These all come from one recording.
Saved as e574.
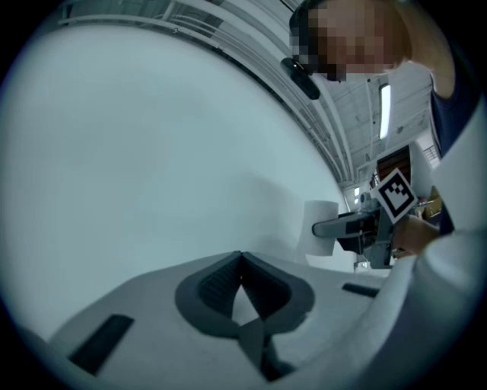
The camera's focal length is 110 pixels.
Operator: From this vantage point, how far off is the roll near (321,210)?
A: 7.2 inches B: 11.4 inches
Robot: A
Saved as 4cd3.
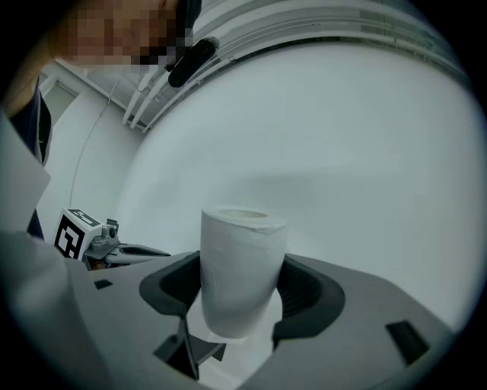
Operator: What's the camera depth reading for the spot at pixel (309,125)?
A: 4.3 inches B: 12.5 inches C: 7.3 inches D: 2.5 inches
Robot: C
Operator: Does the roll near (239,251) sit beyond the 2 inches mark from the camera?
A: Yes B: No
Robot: A
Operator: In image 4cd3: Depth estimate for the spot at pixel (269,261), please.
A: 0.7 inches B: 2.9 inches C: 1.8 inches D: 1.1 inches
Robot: B
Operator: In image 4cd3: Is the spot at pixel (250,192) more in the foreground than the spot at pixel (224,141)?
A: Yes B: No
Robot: A
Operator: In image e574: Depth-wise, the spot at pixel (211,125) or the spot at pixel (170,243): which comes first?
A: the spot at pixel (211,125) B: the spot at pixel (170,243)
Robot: B
